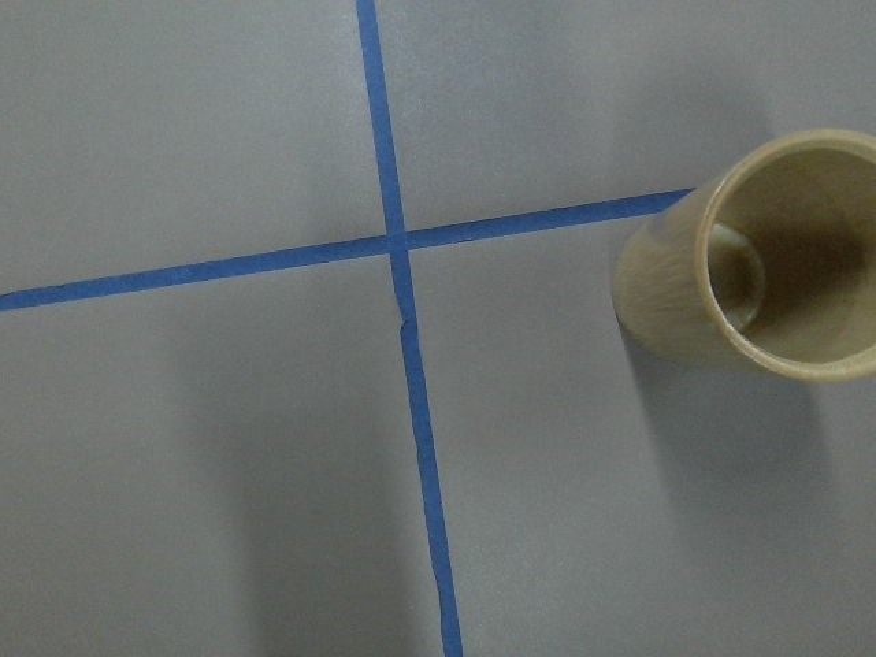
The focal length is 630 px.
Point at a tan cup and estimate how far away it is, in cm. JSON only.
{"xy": [753, 274], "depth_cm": 32.3}
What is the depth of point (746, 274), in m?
0.32
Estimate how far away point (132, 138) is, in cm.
34.9
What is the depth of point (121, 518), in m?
0.35
